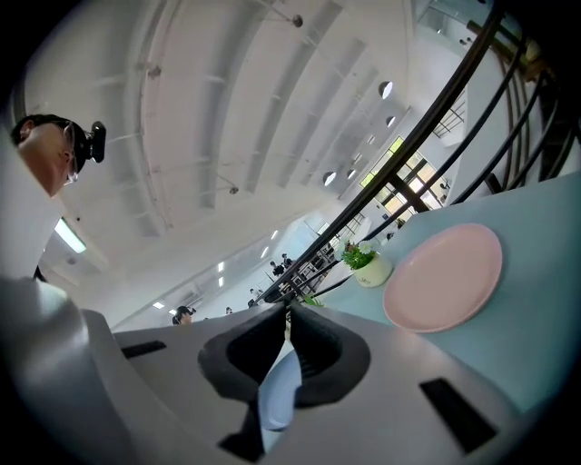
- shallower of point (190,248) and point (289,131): Point (190,248)
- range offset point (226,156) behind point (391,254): 7.2 ft
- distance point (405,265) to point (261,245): 19.6 ft
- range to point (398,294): 0.8 ft
